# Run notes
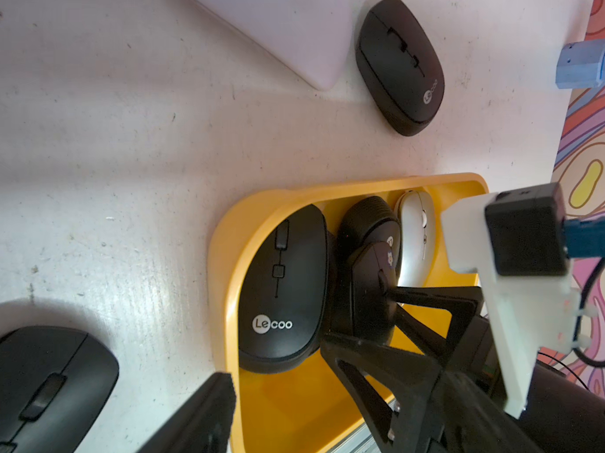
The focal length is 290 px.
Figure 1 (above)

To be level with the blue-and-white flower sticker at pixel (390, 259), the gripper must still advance 13 cm.
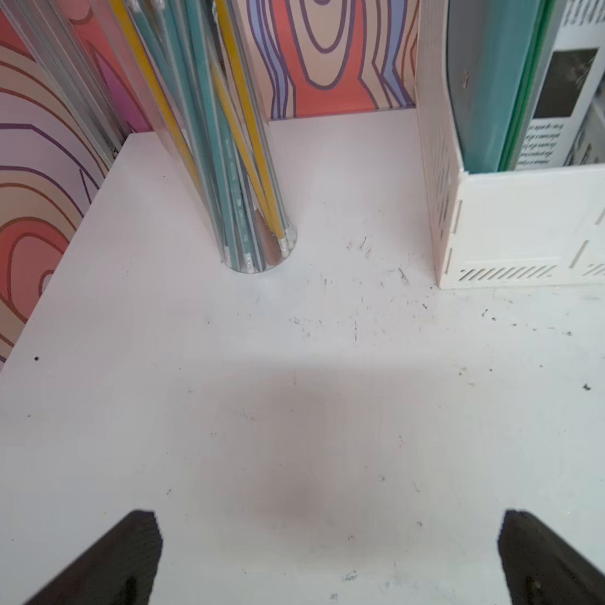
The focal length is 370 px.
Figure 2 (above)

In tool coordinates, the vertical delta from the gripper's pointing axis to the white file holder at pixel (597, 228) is 4 cm up.
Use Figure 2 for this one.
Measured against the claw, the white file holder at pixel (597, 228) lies right.
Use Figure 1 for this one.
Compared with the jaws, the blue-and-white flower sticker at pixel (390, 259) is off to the right.
